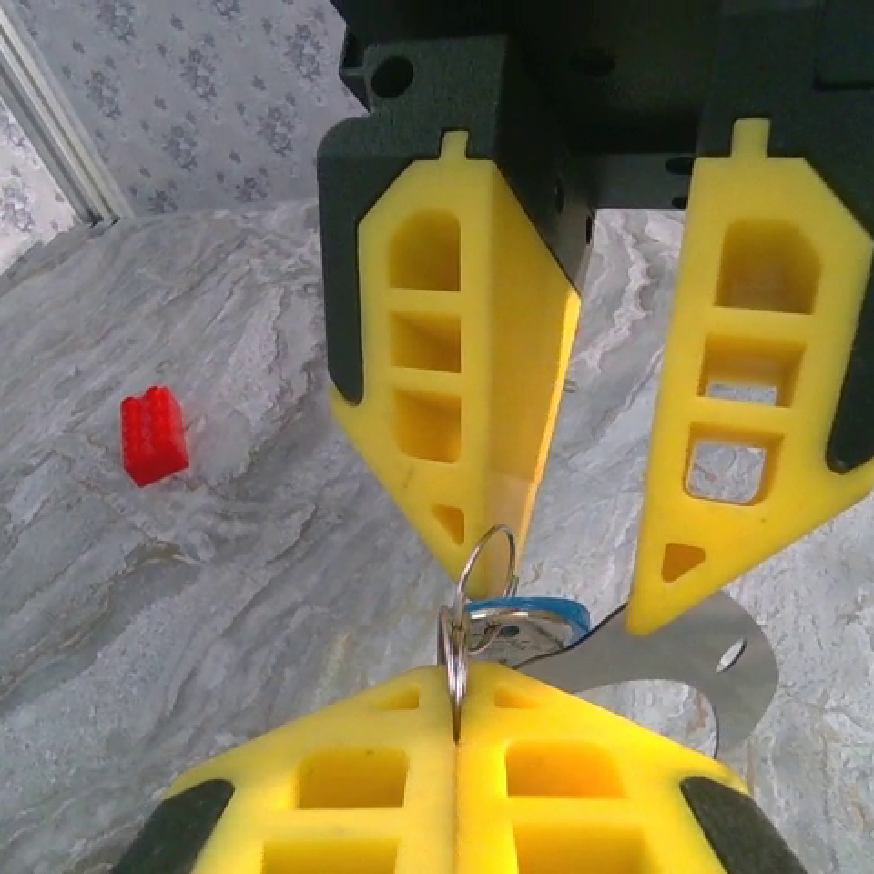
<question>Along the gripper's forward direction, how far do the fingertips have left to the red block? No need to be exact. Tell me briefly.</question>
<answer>Around 323 millimetres to go.</answer>
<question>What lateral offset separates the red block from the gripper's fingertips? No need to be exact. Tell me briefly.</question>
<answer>For the red block: 180 millimetres left.</answer>
